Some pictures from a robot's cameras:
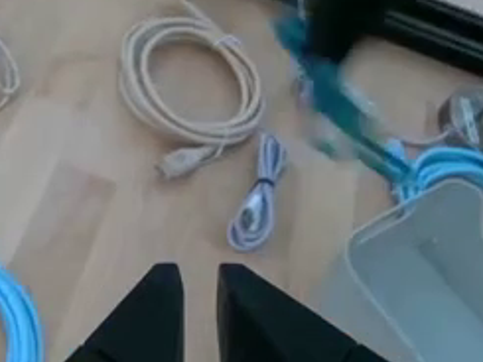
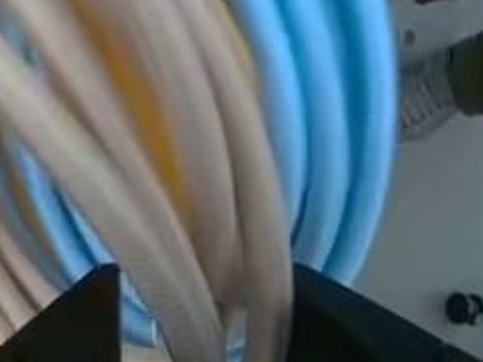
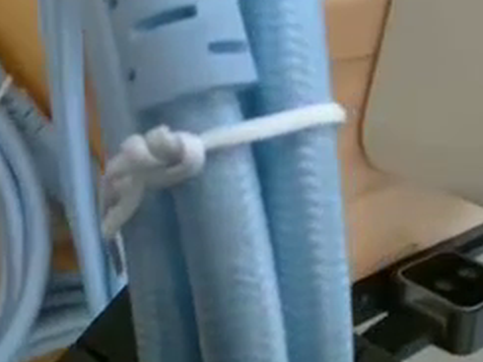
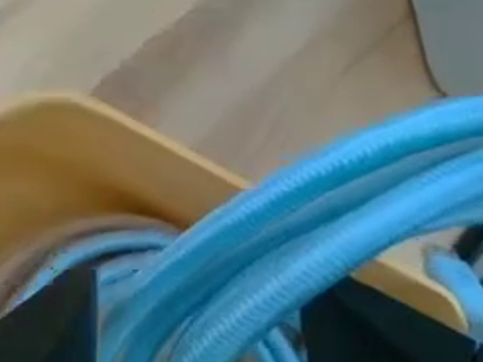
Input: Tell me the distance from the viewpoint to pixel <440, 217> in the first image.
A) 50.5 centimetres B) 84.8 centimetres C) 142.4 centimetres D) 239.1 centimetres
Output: A)
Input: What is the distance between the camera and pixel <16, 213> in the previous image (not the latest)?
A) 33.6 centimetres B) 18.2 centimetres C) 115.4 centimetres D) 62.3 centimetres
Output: B)
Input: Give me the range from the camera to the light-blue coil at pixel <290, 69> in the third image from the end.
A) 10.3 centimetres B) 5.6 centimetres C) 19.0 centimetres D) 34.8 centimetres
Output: A)
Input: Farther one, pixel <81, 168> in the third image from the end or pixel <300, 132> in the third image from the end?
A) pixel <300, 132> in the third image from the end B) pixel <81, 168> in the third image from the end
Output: A)
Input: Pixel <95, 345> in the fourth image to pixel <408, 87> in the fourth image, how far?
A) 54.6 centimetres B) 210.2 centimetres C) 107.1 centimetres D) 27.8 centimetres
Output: D)
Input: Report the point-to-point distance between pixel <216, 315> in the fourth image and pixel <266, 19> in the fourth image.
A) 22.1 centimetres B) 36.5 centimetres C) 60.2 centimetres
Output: A)
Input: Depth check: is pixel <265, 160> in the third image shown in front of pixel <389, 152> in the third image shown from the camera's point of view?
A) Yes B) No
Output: A)
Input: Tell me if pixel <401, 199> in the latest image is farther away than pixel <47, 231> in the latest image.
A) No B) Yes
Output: A)
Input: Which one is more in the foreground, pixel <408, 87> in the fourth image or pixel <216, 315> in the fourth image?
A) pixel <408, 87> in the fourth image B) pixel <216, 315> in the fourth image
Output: B)
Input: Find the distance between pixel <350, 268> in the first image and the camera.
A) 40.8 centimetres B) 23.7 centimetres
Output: A)
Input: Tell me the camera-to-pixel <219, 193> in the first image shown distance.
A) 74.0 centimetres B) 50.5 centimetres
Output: B)
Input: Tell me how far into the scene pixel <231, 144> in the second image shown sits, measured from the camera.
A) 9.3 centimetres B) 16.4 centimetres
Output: A)
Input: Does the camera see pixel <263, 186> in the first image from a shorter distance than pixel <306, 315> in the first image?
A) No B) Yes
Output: A)
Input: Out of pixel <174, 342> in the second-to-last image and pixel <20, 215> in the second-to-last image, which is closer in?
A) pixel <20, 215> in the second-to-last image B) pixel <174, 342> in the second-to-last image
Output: B)
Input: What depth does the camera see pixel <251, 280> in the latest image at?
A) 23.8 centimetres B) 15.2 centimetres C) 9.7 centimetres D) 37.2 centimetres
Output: C)
